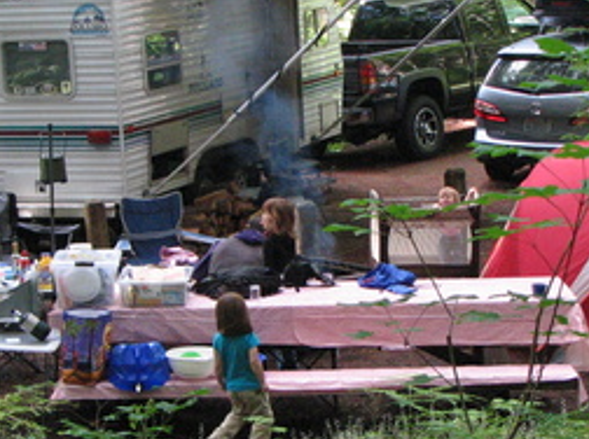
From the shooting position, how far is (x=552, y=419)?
3.97 meters

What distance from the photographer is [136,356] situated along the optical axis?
8080mm

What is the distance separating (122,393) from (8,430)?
27.4 inches

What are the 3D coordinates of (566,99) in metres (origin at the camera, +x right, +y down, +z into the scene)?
(2.69, -1.19, 13.39)

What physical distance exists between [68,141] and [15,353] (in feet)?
12.7

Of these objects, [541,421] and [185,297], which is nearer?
[541,421]

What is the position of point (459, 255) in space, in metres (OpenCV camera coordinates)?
(1.22, 0.27, 10.14)

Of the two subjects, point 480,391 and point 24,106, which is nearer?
point 480,391

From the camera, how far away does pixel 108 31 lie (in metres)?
12.0

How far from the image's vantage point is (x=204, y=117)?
13.2 meters

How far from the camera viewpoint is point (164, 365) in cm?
811

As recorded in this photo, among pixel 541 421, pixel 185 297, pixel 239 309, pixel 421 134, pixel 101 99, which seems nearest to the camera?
pixel 541 421

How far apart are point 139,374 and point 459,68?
9.29 m

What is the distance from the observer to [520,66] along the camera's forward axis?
13.9 metres

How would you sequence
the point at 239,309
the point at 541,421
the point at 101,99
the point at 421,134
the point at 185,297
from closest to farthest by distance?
the point at 541,421 < the point at 239,309 < the point at 185,297 < the point at 101,99 < the point at 421,134

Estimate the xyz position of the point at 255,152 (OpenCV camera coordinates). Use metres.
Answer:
(-0.39, -0.68, 13.98)

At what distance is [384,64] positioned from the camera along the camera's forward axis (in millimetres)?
15572

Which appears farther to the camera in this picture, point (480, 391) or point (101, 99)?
point (101, 99)

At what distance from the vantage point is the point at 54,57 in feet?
40.3

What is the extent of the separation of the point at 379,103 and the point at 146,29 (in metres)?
3.93

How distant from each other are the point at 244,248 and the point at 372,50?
732 cm

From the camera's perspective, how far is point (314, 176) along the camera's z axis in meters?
14.3

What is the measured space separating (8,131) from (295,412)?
4.97 meters
